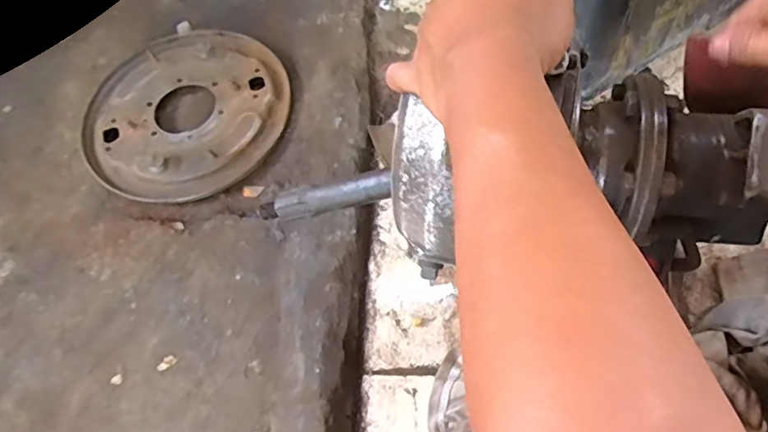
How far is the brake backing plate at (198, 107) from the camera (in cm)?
77.8
